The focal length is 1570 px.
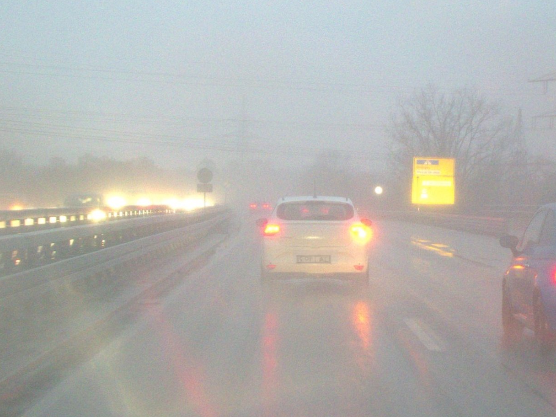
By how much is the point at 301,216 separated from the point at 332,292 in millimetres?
1232

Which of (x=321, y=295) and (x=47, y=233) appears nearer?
(x=321, y=295)

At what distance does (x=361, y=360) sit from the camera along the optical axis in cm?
2333

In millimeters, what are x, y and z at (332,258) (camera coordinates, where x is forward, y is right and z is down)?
(23375, 813, 741)

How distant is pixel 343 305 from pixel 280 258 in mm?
1173

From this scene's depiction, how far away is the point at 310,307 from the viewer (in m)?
23.4

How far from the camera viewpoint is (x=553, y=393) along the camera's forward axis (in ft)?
44.6

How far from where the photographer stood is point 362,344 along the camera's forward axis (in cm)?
2331

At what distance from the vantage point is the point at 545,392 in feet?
44.5

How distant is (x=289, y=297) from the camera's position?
2343 cm

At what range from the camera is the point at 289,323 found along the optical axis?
23.5m

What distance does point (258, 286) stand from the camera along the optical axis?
921 inches

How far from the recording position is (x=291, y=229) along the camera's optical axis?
23.5 metres

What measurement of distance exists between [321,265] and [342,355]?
1.36m

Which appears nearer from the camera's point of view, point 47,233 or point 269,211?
point 269,211

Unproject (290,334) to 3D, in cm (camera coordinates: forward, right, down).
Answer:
(2345, 18, 187)

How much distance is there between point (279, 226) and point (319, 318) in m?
1.49

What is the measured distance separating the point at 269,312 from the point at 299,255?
96cm

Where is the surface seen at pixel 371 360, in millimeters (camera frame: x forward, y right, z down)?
(23311, 1397, 2258)

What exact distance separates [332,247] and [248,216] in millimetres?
1330
